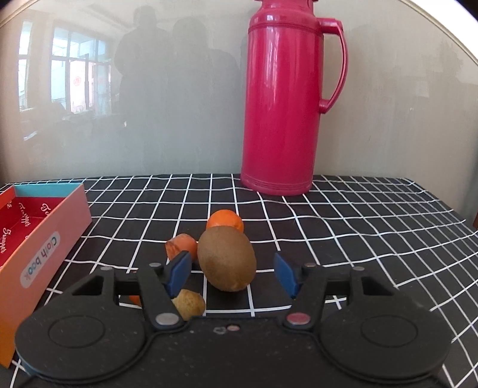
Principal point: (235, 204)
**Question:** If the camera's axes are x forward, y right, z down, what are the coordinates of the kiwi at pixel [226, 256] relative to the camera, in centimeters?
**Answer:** (17.0, -0.6, 4.2)

